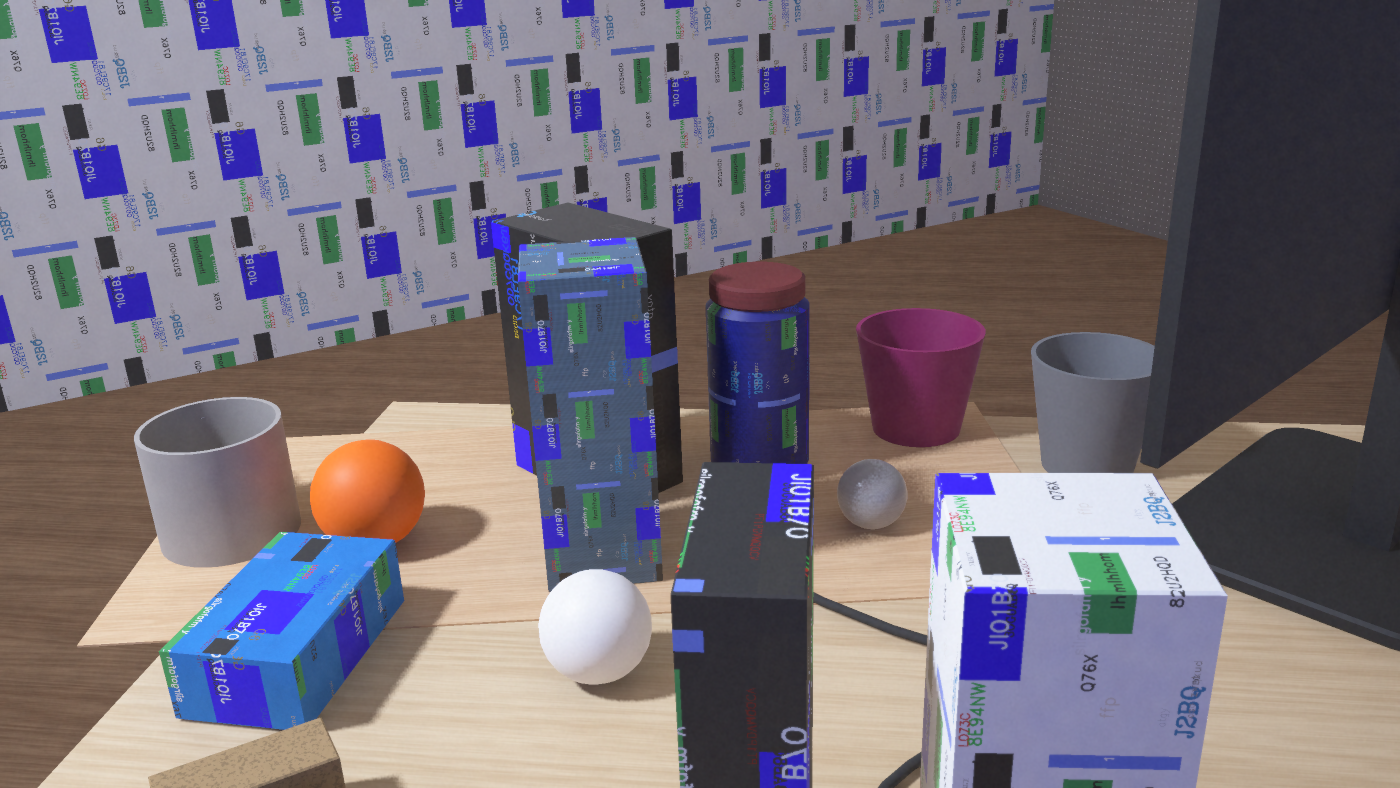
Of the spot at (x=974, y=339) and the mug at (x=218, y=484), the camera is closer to the mug at (x=218, y=484).
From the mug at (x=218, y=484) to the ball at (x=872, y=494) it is 39 cm.
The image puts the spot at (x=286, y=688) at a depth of 56 cm.
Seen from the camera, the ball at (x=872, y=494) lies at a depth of 71 cm.
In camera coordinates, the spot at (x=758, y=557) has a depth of 35 cm.
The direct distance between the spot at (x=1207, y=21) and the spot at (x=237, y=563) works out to 60 cm.
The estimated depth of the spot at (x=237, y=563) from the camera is 72 cm.
